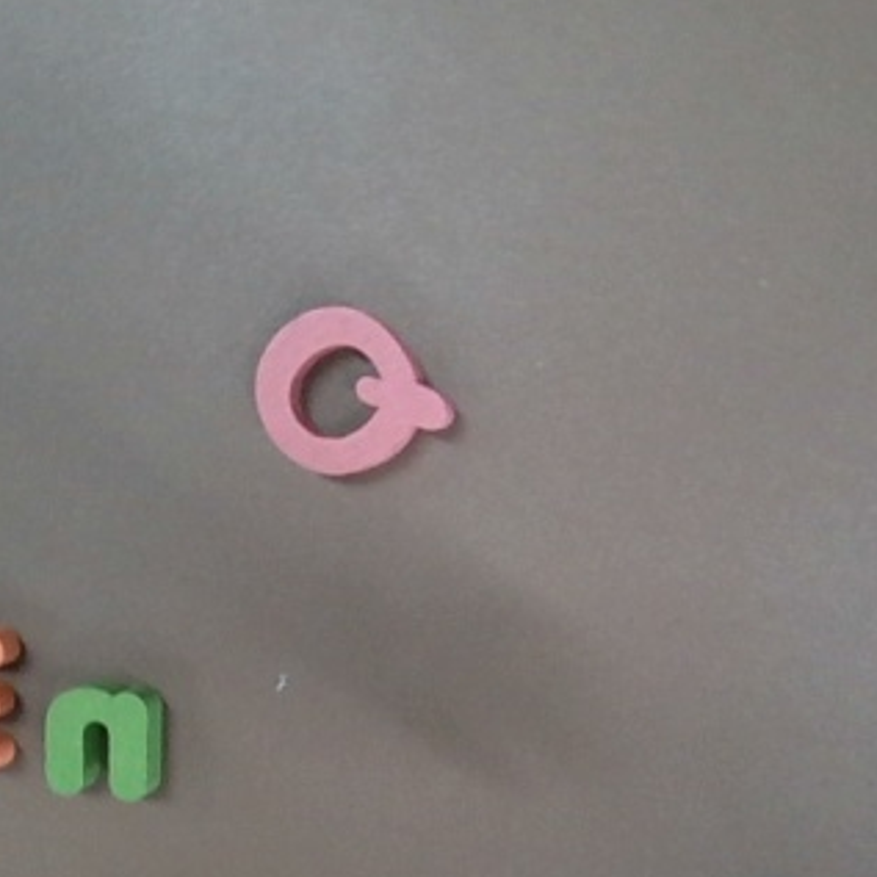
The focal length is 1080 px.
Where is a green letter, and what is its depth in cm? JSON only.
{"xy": [98, 726], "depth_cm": 22.9}
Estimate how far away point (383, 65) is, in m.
0.21
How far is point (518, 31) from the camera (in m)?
0.20
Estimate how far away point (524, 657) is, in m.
0.22
